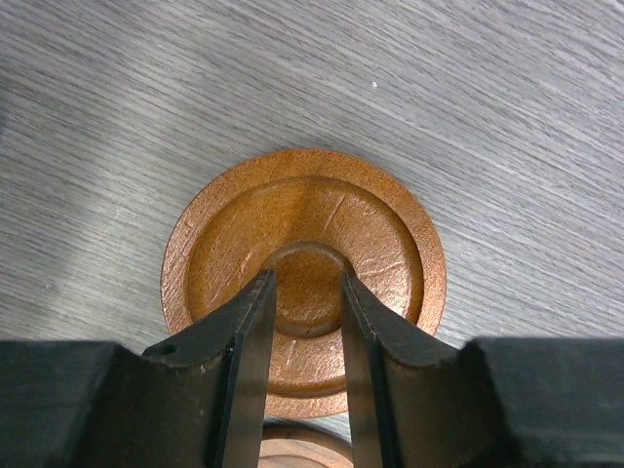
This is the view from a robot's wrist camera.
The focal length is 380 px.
- How far is the spot at pixel column 152, row 375 from the spot at pixel column 263, row 237, in inches? Format: JSON
- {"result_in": 4.0}
- Please give distance of the spot at pixel column 280, row 37 from the spot at pixel column 260, row 274. Answer in inches. Format: JSON
- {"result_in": 3.3}
- How much distance separates the camera from the spot at pixel column 176, row 112, in inches? Format: JSON
- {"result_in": 5.5}
- How far back from the lens is the spot at pixel column 280, row 37, in inches? Format: JSON
- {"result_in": 5.3}
